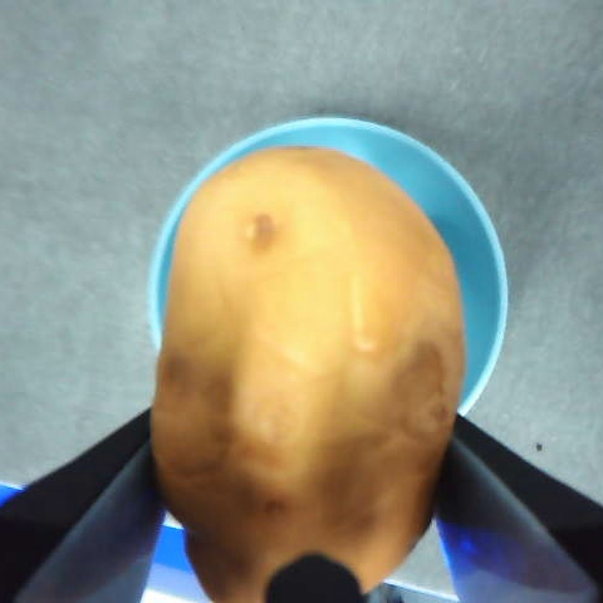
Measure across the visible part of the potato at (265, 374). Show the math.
Real span ≈ 5.1 cm
Opposite edges: (160, 360), (458, 400)
Span in the image = √((458 - 160)² + (400 - 360)²) = 301 px
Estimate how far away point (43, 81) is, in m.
0.270
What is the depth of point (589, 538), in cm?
6.9
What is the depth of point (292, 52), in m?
0.250
